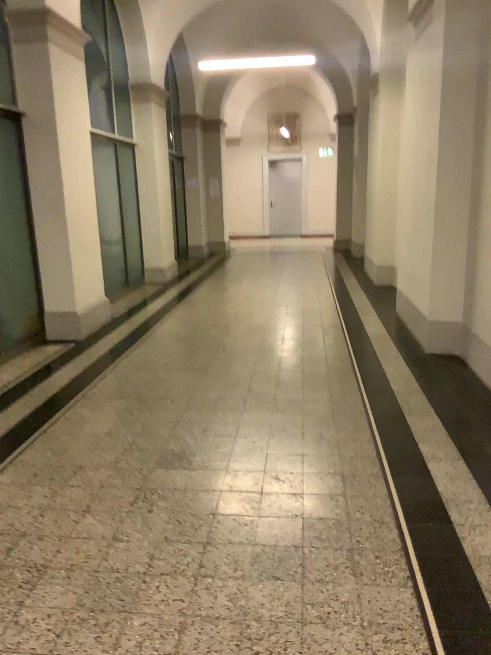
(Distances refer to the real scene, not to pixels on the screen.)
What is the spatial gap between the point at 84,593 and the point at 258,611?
65 centimetres

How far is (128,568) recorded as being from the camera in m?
2.12

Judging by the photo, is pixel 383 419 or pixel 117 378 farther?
pixel 117 378

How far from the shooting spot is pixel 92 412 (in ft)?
12.0

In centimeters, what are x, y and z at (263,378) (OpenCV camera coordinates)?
(15, 45, 418)

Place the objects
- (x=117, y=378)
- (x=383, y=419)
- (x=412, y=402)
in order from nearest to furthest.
(x=383, y=419) → (x=412, y=402) → (x=117, y=378)

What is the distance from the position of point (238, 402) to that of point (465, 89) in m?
3.00

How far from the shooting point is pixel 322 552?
2.17 metres

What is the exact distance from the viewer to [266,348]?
495cm

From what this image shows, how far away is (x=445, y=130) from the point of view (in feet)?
14.3

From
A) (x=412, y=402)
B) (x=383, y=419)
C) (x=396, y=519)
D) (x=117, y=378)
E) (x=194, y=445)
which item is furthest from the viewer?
(x=117, y=378)

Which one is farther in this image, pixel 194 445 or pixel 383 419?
pixel 383 419

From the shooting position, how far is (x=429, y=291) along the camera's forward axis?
4762 millimetres

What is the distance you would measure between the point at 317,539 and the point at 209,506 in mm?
538

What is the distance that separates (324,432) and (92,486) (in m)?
1.36

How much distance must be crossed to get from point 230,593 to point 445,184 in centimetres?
372

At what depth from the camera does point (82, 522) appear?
95.5 inches

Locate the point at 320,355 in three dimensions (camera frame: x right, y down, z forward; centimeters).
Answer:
(65, 31, 469)

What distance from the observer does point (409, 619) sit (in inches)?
72.0

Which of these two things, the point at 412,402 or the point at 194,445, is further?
the point at 412,402

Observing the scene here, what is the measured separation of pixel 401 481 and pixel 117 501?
4.54ft

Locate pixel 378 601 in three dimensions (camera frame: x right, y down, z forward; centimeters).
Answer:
(47, 99, 191)

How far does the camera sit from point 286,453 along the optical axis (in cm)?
301
